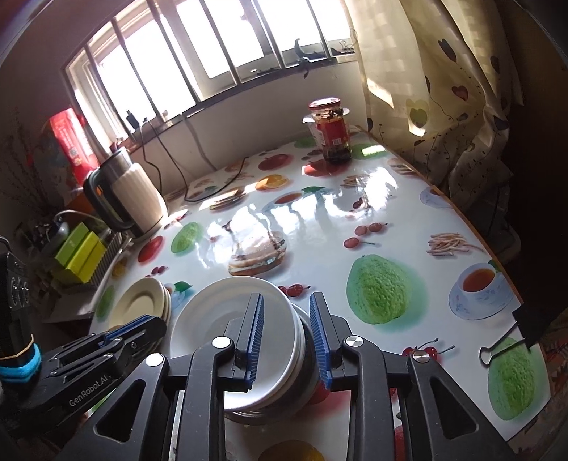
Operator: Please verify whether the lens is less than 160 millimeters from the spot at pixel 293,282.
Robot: no
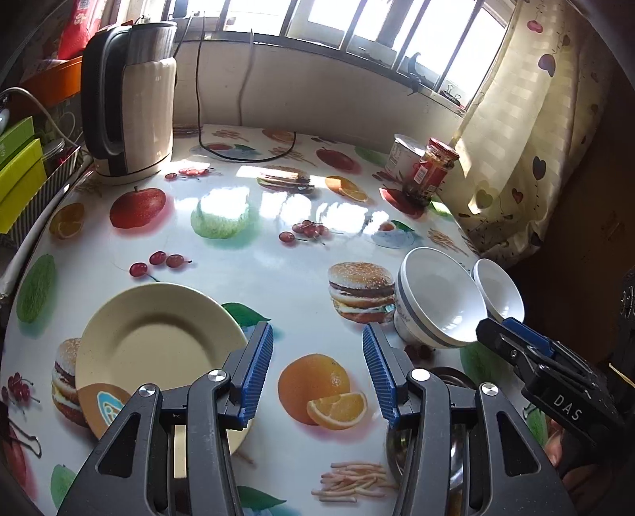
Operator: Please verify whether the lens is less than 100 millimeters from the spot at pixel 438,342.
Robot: no
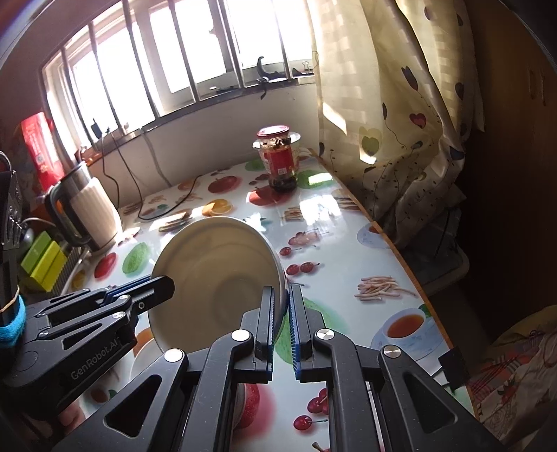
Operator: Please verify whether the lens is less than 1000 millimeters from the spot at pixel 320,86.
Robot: yes
